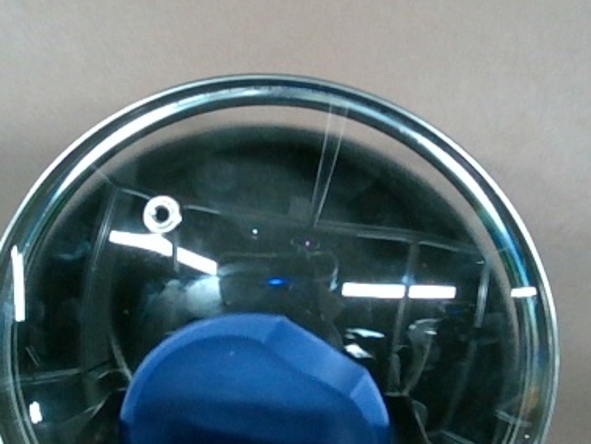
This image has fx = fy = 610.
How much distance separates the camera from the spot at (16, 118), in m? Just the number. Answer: 0.273
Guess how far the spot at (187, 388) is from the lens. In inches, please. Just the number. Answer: 5.3
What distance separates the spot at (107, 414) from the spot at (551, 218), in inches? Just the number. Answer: 8.4
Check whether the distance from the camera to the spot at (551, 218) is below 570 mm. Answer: yep
